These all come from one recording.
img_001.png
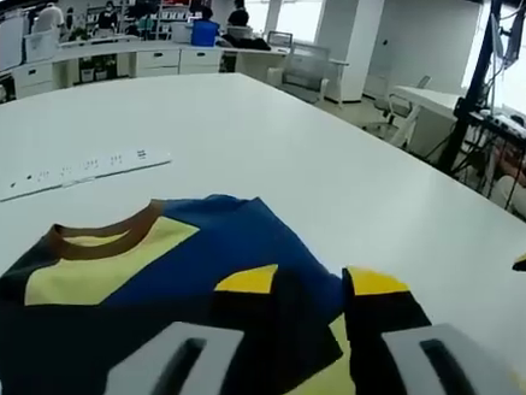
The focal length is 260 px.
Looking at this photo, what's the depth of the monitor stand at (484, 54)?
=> 40.1 centimetres
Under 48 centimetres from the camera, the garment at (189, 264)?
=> yes
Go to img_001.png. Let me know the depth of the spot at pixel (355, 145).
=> 46.2 centimetres
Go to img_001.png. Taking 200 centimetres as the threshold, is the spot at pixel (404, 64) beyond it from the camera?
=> yes
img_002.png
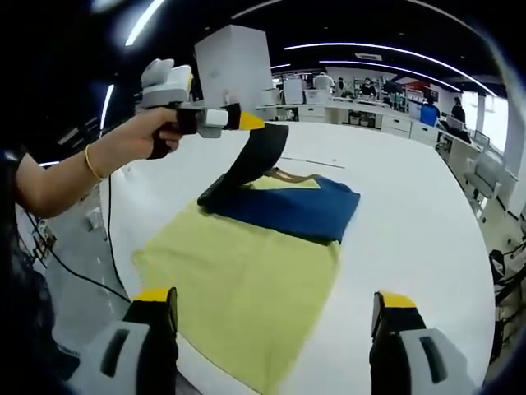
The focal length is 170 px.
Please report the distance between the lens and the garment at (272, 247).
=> 27.2 centimetres
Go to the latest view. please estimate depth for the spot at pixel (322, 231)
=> 27.5 centimetres
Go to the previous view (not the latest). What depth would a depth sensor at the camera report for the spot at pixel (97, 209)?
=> 24.4 centimetres
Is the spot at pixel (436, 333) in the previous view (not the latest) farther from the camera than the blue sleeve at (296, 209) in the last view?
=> no
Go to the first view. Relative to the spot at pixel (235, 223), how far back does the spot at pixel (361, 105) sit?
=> 362.5 centimetres
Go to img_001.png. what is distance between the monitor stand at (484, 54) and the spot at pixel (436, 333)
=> 75.6 centimetres
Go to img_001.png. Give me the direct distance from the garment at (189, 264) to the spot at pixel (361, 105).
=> 435.6 centimetres
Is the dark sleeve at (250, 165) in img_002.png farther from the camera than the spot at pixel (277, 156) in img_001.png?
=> no
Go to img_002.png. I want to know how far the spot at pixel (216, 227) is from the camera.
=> 32.3 centimetres
